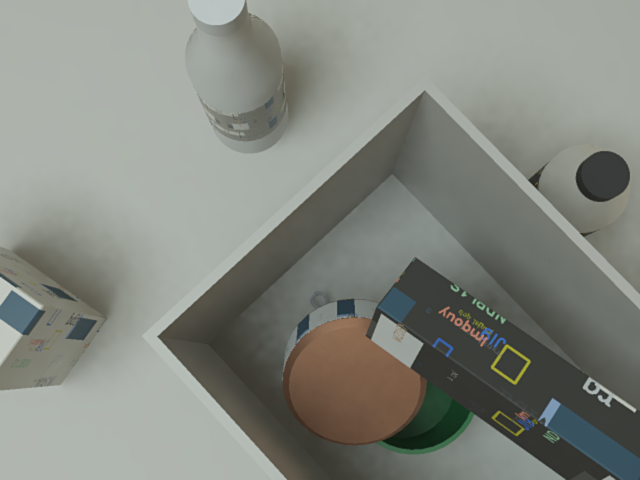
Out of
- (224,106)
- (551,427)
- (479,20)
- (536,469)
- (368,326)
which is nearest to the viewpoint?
(551,427)

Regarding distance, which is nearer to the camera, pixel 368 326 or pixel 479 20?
pixel 368 326

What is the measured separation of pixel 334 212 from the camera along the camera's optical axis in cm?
61.4

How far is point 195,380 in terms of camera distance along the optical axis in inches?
18.18

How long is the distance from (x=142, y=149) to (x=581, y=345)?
35.4 centimetres

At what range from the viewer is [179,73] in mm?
710

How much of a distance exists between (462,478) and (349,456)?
0.275 feet

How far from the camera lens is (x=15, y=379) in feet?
1.85

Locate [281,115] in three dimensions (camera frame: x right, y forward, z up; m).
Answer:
(-0.027, 0.653, 0.089)

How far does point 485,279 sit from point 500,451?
12.7cm

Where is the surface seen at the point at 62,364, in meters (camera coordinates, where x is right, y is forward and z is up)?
(-0.182, 0.645, -0.088)

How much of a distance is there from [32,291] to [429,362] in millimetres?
243

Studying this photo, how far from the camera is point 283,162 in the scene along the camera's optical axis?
701mm

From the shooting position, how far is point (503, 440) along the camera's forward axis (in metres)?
0.67

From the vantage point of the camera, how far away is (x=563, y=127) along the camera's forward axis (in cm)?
70.5

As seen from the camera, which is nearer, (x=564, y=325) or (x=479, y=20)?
(x=564, y=325)

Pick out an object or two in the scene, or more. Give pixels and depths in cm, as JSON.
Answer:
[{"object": "can", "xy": [347, 377], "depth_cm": 53.3}]

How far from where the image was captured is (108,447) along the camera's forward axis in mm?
673
